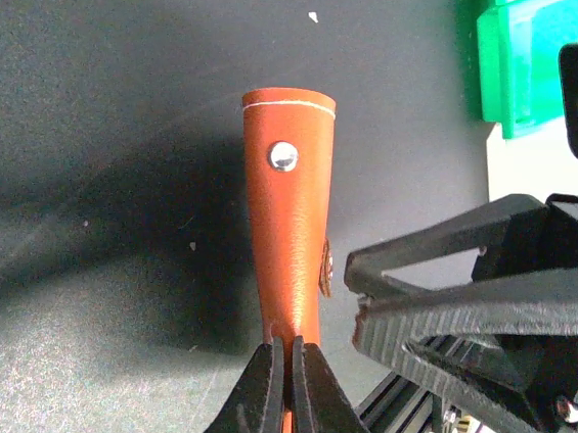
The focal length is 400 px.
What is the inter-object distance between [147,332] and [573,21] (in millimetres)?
526

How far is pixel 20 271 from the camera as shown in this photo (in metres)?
0.100

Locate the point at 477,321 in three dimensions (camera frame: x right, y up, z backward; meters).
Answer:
(0.053, -0.029, -0.111)

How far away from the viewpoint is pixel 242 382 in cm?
7.0

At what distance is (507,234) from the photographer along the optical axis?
153mm

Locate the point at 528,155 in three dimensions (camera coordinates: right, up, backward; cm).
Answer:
(23.7, 6.0, -39.7)

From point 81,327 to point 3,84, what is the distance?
66 mm

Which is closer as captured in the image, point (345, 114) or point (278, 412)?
point (278, 412)

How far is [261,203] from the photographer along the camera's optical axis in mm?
91

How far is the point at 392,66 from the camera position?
0.816ft

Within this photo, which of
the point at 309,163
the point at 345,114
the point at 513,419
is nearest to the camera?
the point at 309,163

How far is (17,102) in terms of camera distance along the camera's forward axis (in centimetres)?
9.7

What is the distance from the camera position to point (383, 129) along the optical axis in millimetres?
245

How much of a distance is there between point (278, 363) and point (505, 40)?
0.367 metres

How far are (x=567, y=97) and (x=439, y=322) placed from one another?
9.2 centimetres

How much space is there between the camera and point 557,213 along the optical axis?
0.487ft

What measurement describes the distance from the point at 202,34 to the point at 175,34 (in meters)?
0.011

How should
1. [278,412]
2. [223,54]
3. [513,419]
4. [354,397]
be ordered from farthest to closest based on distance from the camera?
[354,397]
[223,54]
[513,419]
[278,412]

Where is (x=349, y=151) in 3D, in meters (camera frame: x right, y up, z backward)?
(0.033, 0.035, -0.218)

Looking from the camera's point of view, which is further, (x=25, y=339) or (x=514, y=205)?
(x=514, y=205)

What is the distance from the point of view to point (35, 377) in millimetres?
104

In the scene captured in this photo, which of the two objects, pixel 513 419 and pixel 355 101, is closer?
pixel 513 419

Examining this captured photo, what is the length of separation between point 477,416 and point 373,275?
0.192 feet
